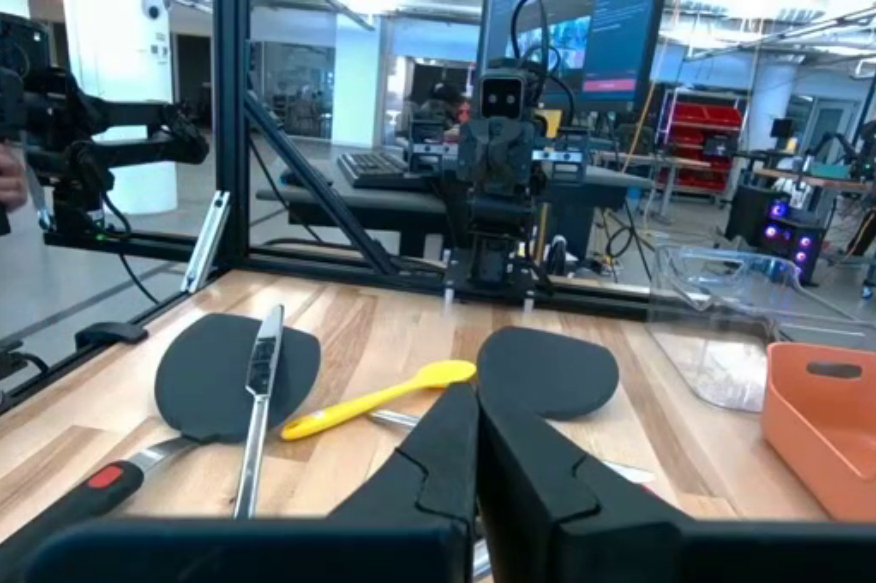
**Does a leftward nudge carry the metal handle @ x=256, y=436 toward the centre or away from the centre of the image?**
away from the centre

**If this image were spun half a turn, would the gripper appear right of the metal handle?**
no

